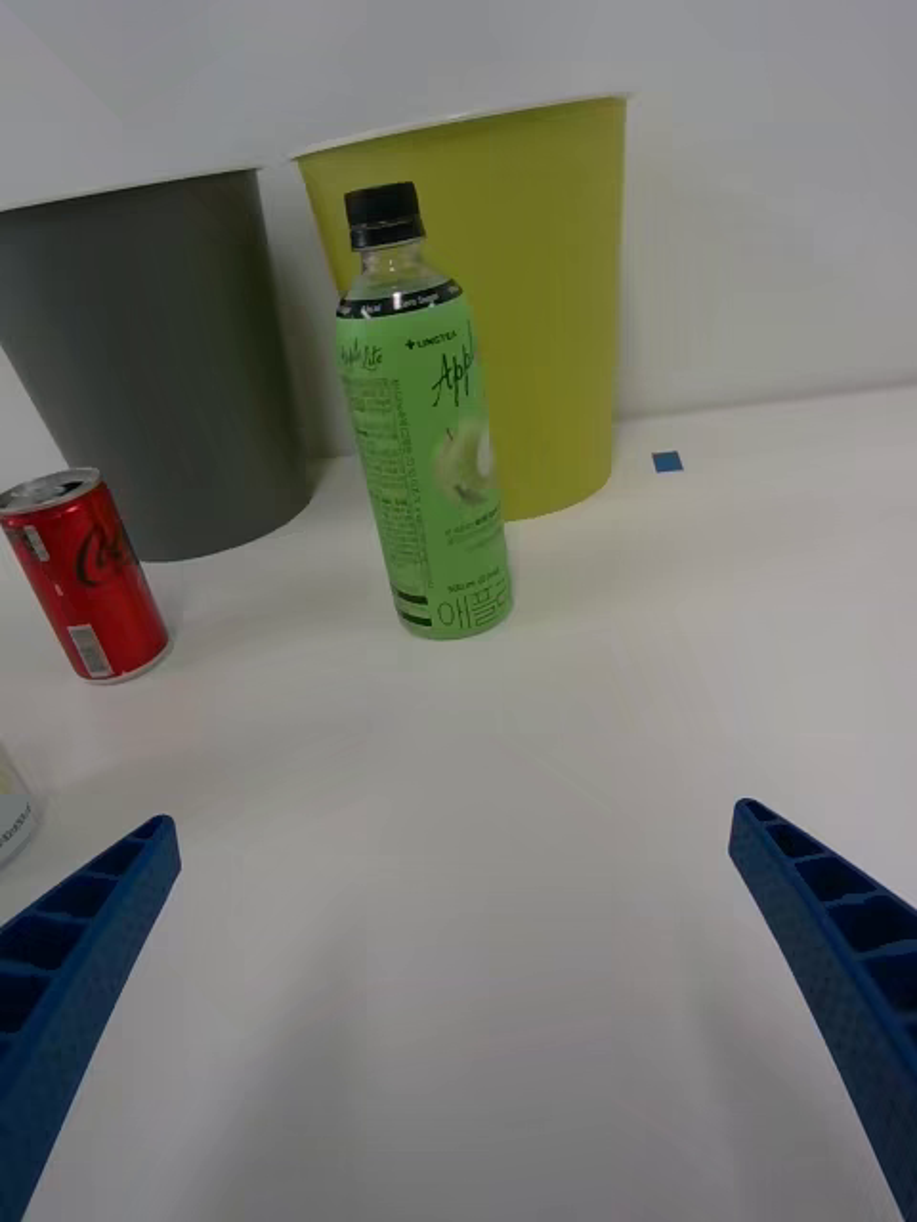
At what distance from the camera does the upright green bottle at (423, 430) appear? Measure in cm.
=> Approx. 32.6 centimeters
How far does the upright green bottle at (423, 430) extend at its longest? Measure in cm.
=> Approx. 20.4 centimeters
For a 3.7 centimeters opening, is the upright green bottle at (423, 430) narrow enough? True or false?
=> False
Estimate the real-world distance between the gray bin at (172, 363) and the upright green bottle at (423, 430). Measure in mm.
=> Approx. 221 millimeters
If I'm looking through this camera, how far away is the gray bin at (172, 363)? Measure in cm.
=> Approx. 46.0 centimeters
